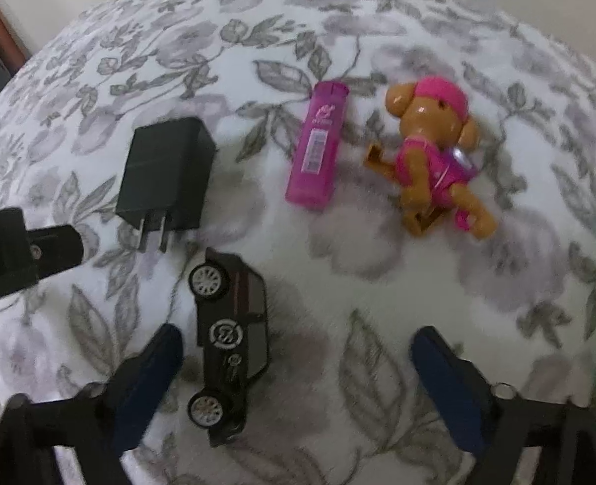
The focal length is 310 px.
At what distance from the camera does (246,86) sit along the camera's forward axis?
0.598 ft

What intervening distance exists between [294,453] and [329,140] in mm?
143

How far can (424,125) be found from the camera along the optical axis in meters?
0.122

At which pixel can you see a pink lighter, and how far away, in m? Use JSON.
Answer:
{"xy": [318, 145], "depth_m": 0.143}

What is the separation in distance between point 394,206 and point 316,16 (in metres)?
0.196

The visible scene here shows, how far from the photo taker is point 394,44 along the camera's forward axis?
185 millimetres

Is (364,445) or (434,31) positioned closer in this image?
(364,445)

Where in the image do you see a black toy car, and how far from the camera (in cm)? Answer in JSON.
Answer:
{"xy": [230, 348], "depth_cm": 9.5}

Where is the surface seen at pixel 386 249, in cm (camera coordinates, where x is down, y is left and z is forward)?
(0.3, -3.9, 13.1)

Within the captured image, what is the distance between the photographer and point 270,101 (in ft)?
0.567

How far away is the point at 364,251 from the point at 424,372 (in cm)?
5.8

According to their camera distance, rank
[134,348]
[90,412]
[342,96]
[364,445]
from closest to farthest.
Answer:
[90,412], [364,445], [134,348], [342,96]

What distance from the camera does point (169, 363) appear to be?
0.103 metres

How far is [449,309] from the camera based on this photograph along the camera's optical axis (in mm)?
117

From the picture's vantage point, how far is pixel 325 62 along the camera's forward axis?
0.182 metres

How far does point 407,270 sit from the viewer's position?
0.413 feet

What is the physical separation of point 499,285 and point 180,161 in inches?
6.19

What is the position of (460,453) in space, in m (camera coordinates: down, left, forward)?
(0.089, -0.069, 0.092)

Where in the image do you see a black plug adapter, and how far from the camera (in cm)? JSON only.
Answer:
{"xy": [165, 174], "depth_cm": 12.9}

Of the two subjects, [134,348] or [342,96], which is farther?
[342,96]
